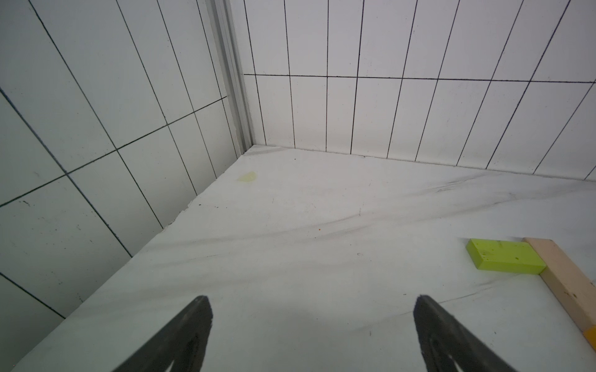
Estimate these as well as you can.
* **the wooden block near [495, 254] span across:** 3.2 centimetres
